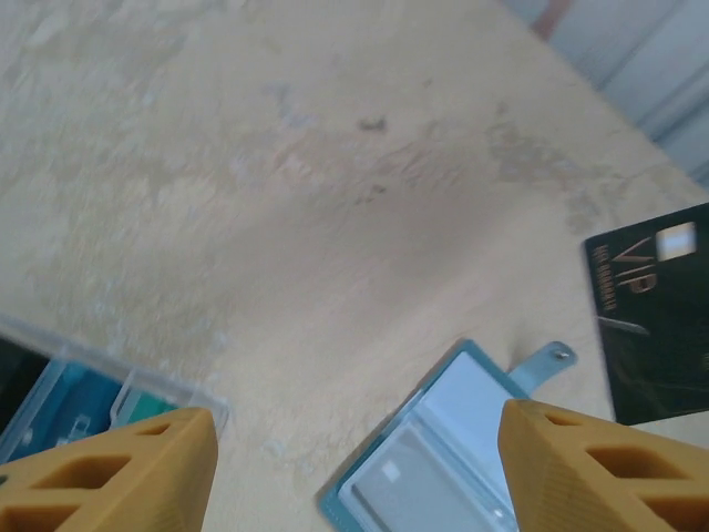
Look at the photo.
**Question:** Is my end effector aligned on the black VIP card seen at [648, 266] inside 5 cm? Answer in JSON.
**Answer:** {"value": false}

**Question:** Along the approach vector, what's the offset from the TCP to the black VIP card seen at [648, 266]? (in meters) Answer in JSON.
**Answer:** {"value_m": 0.056}

